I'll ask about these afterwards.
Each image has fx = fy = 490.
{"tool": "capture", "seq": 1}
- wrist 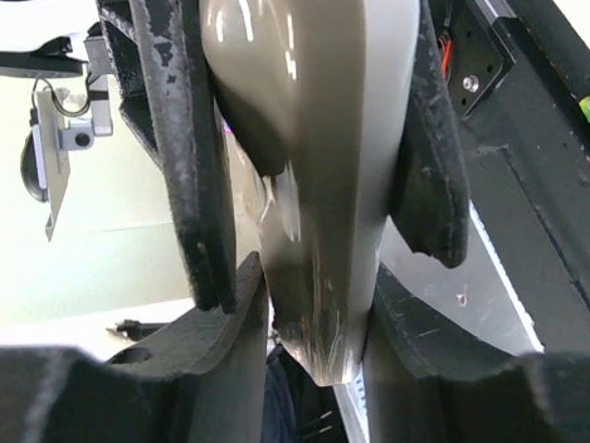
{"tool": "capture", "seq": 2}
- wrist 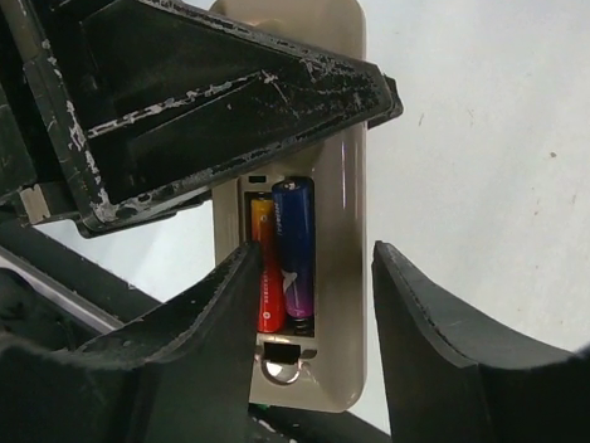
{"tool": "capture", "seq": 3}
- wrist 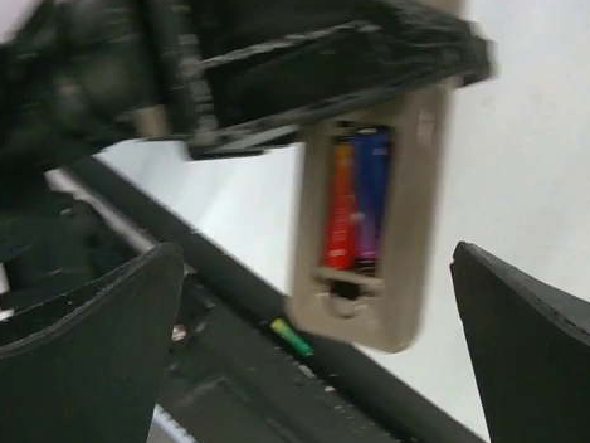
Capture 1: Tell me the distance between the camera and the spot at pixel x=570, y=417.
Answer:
31 millimetres.
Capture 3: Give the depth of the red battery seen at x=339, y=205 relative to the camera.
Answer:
174 millimetres.
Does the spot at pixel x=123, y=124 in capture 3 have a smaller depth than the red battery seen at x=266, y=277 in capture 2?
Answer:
No.
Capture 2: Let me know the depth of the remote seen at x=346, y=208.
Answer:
148 millimetres.
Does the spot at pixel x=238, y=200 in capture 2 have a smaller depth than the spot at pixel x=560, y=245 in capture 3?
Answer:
Yes.
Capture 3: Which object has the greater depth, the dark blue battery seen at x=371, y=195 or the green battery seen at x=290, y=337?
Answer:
The green battery.
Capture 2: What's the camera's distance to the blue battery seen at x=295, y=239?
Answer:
150 millimetres.
